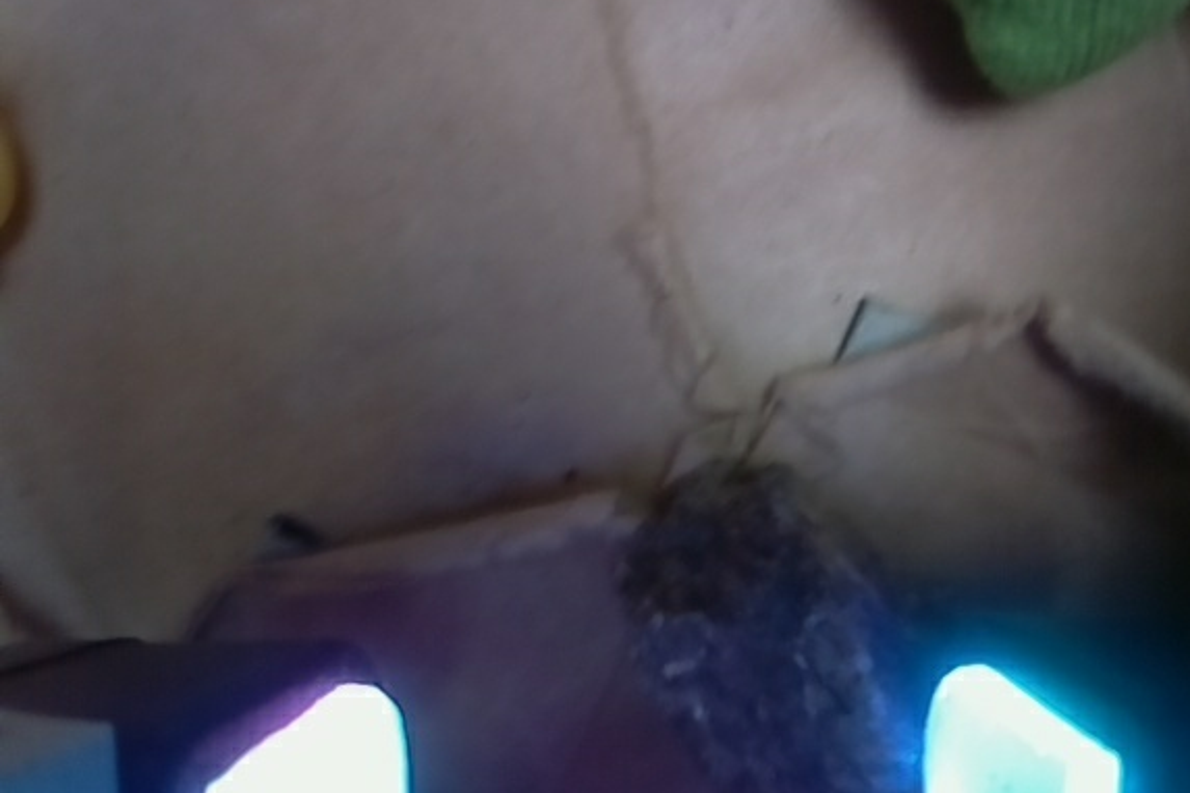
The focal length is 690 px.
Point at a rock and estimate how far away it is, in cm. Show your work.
Location: (767, 630)
Opposite edges: (666, 713), (860, 577)
Size in pixels = √((860 - 666)² + (713 - 577)²) = 237 px
Physical size ≈ 2.6 cm
Depth = focal length · physical size / size in pixels = 690 · 2.6 / 237 = 7.6 cm
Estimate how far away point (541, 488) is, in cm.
8.9
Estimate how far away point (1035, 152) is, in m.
0.079
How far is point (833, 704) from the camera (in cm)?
6.8
